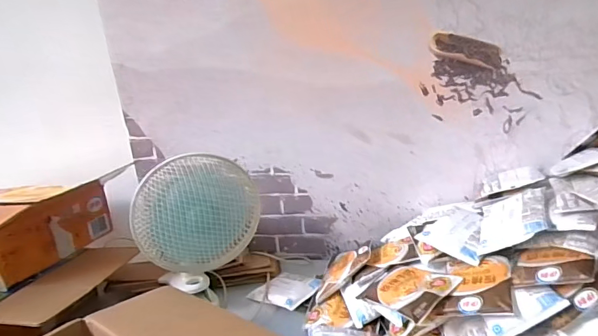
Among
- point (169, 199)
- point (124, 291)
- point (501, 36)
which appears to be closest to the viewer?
point (169, 199)

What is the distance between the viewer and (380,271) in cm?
70.2

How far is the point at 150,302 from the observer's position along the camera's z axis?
0.633 m

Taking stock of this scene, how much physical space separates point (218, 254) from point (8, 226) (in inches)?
13.75

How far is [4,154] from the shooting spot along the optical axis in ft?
3.472

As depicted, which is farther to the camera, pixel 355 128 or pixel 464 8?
pixel 355 128

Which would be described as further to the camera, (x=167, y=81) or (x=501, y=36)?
(x=167, y=81)

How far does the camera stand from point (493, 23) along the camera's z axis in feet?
2.438

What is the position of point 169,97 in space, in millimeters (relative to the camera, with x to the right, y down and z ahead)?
(-274, -150, 910)

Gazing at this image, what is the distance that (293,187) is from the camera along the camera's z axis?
36.47 inches

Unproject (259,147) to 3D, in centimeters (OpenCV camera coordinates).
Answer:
(-8.3, -4.4, 91.0)

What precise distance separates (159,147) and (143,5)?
0.298 m

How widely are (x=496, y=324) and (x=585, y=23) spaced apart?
1.715 feet

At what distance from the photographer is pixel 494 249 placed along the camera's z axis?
613 millimetres

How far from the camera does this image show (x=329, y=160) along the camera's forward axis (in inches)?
34.98

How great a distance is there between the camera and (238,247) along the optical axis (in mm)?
807

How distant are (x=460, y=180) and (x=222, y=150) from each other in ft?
1.638

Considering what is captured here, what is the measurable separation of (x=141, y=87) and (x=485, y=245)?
2.371 ft

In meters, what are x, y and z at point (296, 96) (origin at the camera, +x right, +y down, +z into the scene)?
(-0.005, -0.143, 0.857)

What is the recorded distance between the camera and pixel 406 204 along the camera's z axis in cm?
88.2

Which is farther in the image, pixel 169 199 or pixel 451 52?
pixel 451 52

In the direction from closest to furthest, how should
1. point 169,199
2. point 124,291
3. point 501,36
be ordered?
point 169,199 < point 501,36 < point 124,291

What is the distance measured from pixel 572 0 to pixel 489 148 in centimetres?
27.6
